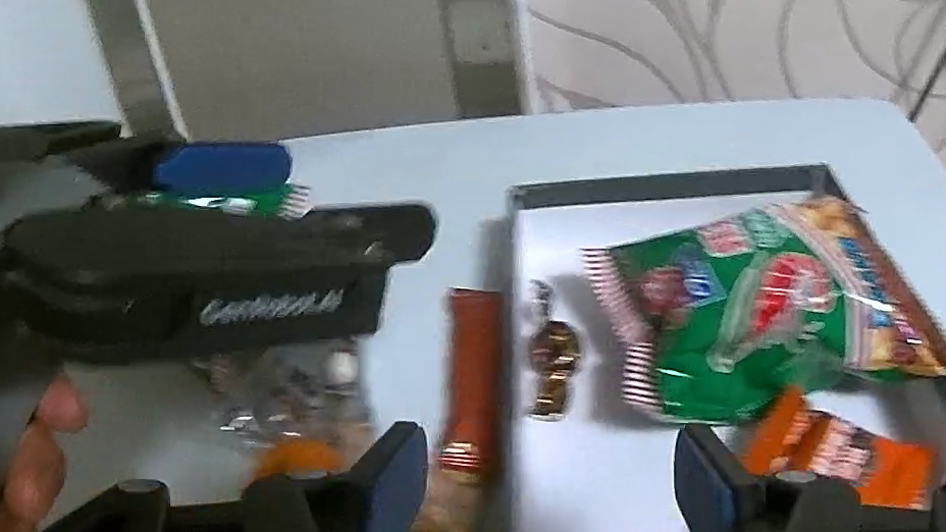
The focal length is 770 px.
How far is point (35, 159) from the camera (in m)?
0.190
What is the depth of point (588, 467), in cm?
30.1
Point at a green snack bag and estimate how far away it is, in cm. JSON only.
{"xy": [748, 306], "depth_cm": 27.6}
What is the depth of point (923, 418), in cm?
28.3
